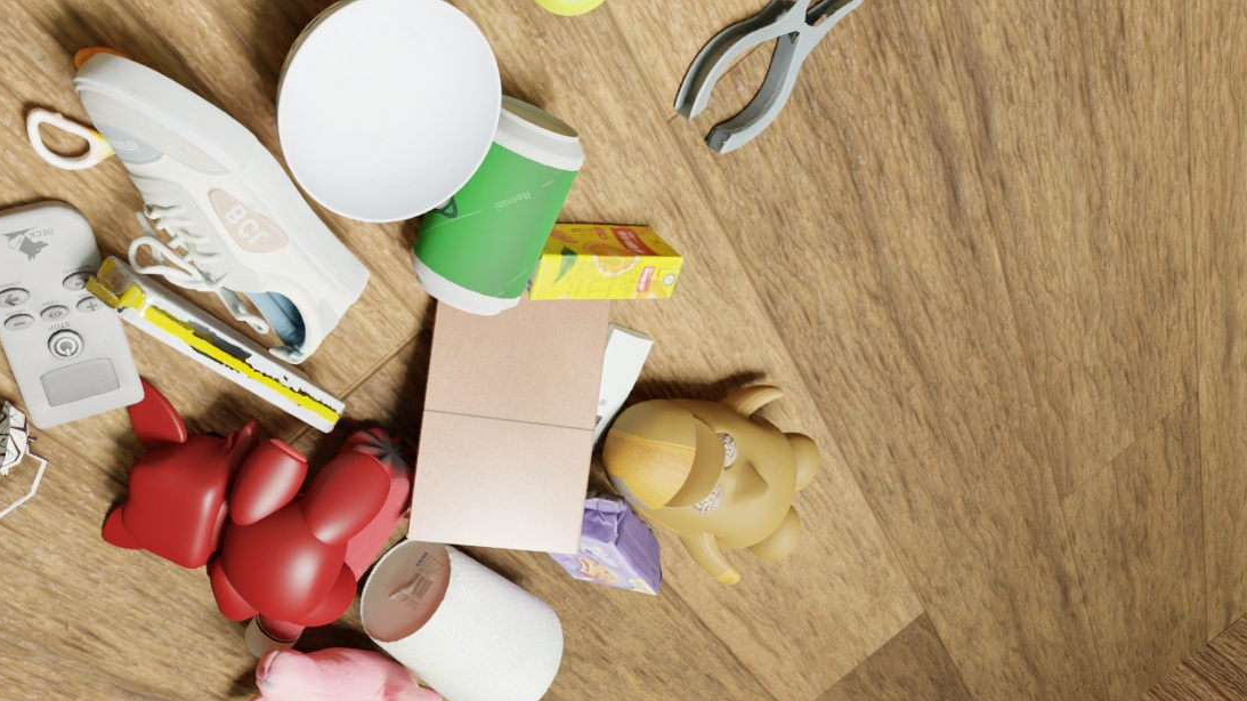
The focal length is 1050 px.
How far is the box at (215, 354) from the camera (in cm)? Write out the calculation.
Edges: (95, 274), (337, 422)
Real size across the view ≈ 19.5 cm
Size in pixels = √((337 - 95)² + (422 - 274)²) = 284 px
Depth = focal length × real size / size in pixels = 1050 × 19.5 / 284 = 72.1 cm
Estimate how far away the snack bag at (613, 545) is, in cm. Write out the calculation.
Edges: (550, 554), (660, 554)
Real size across the view ≈ 10.4 cm
Size in pixels = 660 - 550 = 110 px
Depth = focal length × real size / size in pixels = 1050 × 10.4 / 110 = 99.3 cm
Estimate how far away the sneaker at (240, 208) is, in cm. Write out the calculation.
Edges: (76, 64), (338, 325)
Real size across the view ≈ 22.9 cm
Size in pixels = √((338 - 76)² + (325 - 64)²) = 370 px
Depth = focal length × real size / size in pixels = 1050 × 22.9 / 370 = 65.0 cm
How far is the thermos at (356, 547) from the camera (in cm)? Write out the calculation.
Edges: (377, 428), (257, 657)
Real size across the view ≈ 21.8 cm
Size in pixels = √((377 - 257)² + (657 - 428)²) = 259 px
Depth = focal length × real size / size in pixels = 1050 × 21.8 / 259 = 88.4 cm
